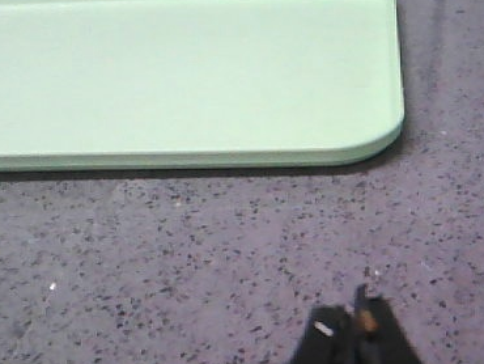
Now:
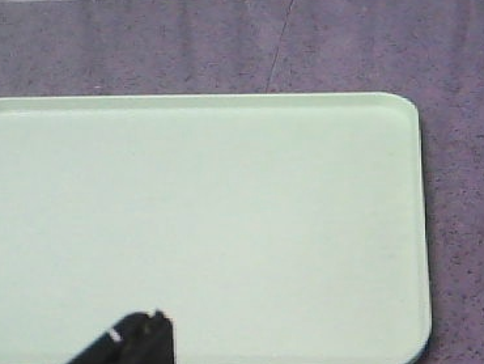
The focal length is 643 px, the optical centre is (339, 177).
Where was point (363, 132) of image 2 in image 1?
[336, 11]
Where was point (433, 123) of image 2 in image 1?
[411, 6]
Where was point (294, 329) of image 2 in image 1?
[253, 136]
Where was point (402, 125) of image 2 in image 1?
[377, 6]
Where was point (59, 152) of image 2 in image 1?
[11, 29]
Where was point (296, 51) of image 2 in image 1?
out of view
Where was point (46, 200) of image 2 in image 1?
out of view
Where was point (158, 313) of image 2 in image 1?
on the gripper
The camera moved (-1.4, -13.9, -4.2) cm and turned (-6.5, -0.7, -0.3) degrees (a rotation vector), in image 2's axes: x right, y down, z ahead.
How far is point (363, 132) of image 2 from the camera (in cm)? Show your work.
Same point in image 1: (336, 11)
Lens distortion: small
Corrected for the turn = (336, 11) rotated by (6.5, 0.7, 0.3) degrees = (345, -70)
Disparity in y = -70 - 132 = -202 px
Pixels from centre = -70 - 177 = -247 px
Depth = (focal length * move down - pixels from centre * move ahead) / disparity = (643 * (-13.9) - (-247) * (-4.2)) / (-202) = (-8937.7 - 1037.4) / (-202) = -9975.1 / (-202) = 49.4 cm
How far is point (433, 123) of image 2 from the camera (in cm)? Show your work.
Same point in image 1: (411, 6)
Lens distortion: small
Corrected for the turn = (411, 6) rotated by (6.5, 0.7, 0.3) degrees = (423, -75)
Disparity in y = -75 - 123 = -198 px
Pixels from centre = -75 - 177 = -252 px
Depth = (focal length * move down - pixels from centre * move ahead) / disparity = (643 * (-13.9) - (-252) * (-4.2)) / (-198) = (-8937.7 - 1058.4) / (-198) = -9996.1 / (-198) = 50.5 cm
